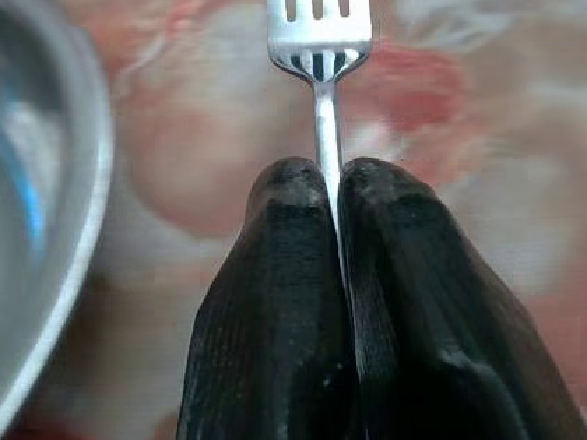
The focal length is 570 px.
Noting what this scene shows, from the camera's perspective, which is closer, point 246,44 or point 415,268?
point 415,268

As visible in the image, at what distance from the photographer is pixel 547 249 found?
14.0 centimetres

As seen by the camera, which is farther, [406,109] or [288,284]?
[406,109]

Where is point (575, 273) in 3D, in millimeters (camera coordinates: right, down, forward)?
(65, 12, 136)

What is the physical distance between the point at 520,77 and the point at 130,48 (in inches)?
5.06

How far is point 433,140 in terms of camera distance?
0.525ft

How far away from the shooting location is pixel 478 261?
0.07m

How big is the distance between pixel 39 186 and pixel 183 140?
4.6 centimetres

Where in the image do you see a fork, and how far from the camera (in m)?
(320, 32), 0.123 m

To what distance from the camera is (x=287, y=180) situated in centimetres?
8.6

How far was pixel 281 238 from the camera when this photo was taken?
0.229ft

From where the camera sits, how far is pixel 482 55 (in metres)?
0.18

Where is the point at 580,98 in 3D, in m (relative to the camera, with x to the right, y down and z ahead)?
(0.085, -0.037, 0.172)

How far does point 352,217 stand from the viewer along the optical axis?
8.1 cm

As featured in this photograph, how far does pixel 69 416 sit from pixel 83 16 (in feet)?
0.48

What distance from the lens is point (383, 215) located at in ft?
0.24

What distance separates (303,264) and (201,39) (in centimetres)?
14.5

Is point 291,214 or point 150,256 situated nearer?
point 291,214
